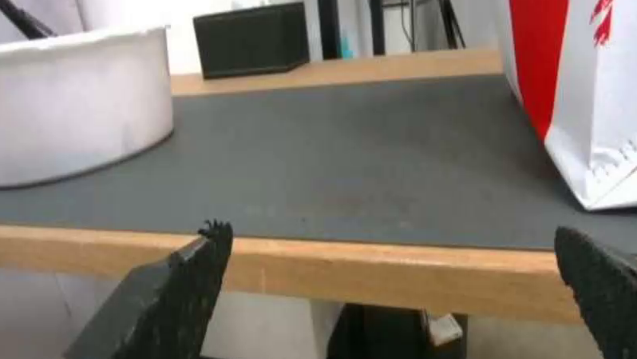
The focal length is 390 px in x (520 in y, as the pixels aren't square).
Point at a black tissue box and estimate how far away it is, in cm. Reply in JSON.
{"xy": [255, 41], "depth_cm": 78.4}
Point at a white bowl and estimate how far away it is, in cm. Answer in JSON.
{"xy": [76, 102], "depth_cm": 36.5}
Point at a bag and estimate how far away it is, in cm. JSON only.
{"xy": [622, 38], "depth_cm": 20.3}
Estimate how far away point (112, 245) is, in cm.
30.1
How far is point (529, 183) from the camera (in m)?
0.283
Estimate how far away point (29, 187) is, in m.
0.415
